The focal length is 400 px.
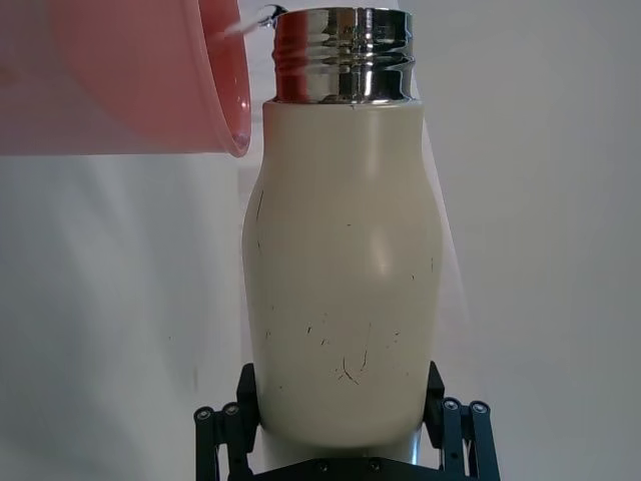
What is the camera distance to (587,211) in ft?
1.96

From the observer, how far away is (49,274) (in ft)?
0.49

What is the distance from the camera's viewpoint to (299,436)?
0.14 m

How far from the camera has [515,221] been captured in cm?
61.0

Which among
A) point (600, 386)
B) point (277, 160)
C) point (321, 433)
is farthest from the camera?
point (600, 386)

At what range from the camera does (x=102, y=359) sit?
180 millimetres

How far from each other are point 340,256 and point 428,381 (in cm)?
7.5

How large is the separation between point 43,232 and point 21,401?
6.0cm

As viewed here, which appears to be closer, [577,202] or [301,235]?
[301,235]

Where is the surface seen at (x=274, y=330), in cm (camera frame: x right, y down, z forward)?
(-1.6, 2.7, 12.7)

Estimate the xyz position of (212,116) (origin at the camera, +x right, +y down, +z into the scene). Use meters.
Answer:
(-0.028, -0.033, 0.099)

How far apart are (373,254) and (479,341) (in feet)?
1.89

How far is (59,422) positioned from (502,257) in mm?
600

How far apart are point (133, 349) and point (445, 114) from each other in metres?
0.59

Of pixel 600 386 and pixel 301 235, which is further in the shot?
pixel 600 386

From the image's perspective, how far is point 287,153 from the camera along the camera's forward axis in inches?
4.26

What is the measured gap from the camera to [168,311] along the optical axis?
264mm

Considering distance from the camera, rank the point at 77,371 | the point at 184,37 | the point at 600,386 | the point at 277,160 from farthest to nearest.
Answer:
the point at 600,386 > the point at 77,371 > the point at 277,160 > the point at 184,37

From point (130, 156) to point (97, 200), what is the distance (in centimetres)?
5.1

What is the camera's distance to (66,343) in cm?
15.5

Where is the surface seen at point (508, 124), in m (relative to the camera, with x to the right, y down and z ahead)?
(0.292, -0.193, 0.620)

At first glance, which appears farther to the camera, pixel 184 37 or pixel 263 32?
pixel 263 32

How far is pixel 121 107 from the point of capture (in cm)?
9.6
